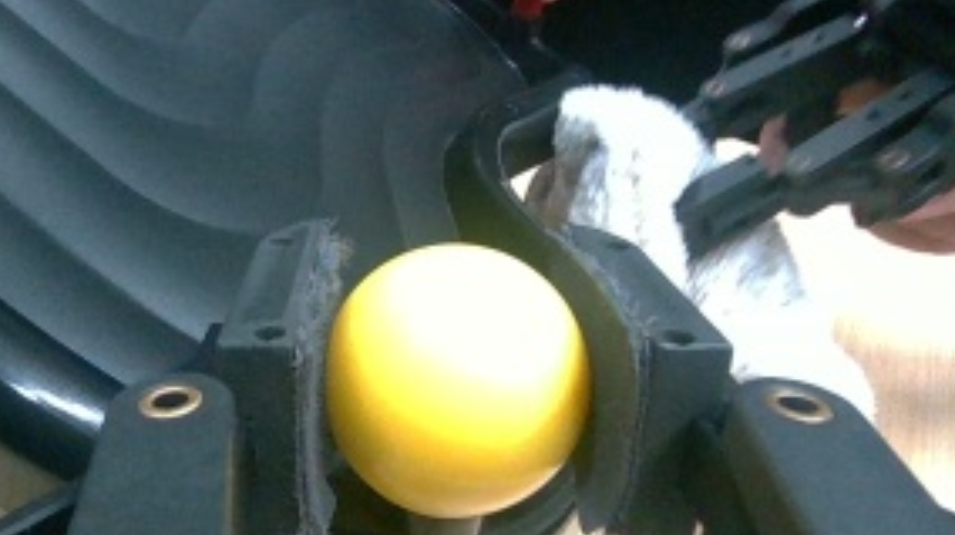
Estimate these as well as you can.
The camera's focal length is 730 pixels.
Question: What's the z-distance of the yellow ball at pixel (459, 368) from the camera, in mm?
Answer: Roughly 84 mm from the viewpoint.

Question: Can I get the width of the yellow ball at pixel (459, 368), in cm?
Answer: About 3.2 cm.

